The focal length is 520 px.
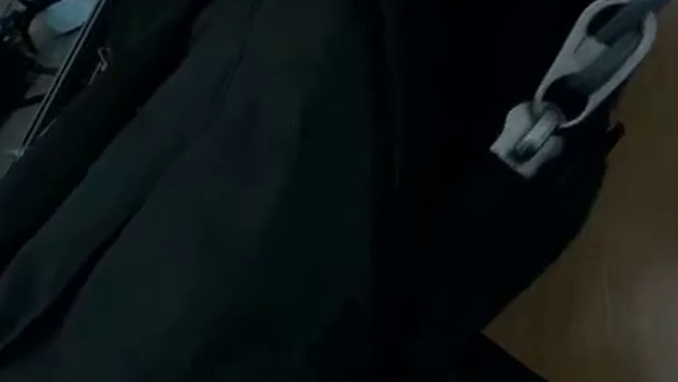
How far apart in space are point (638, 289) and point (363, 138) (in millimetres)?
96

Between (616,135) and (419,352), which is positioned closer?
(419,352)

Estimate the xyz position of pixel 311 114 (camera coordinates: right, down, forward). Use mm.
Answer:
(-9, -23, 159)

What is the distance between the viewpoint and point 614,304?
16.0cm

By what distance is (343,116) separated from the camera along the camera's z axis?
15.5 centimetres

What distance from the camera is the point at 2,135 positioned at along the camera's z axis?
299.6 centimetres

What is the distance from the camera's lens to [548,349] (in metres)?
0.164

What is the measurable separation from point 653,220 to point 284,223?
11.6 cm

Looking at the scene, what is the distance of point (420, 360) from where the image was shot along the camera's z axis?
0.074 meters

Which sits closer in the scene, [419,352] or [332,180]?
[419,352]

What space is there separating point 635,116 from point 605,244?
50mm

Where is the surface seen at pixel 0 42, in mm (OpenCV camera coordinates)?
(-1936, -846, 2935)

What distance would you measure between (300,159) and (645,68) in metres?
0.133

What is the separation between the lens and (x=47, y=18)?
10.885ft

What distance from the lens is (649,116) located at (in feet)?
0.602

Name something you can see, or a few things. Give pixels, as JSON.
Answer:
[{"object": "grey zipper slider", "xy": [560, 92]}]

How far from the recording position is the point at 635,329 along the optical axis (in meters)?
0.153

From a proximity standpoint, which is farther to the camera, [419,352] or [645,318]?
[645,318]
